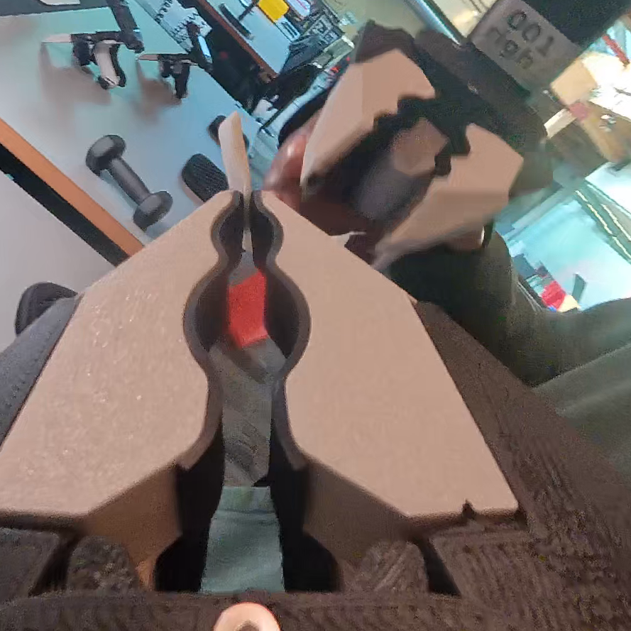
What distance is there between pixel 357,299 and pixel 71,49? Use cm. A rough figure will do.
127
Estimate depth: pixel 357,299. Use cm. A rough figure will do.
10
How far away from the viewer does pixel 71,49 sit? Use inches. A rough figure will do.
43
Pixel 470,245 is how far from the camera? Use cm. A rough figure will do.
34
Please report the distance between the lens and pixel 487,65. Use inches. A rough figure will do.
11
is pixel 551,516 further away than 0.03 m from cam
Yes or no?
Yes
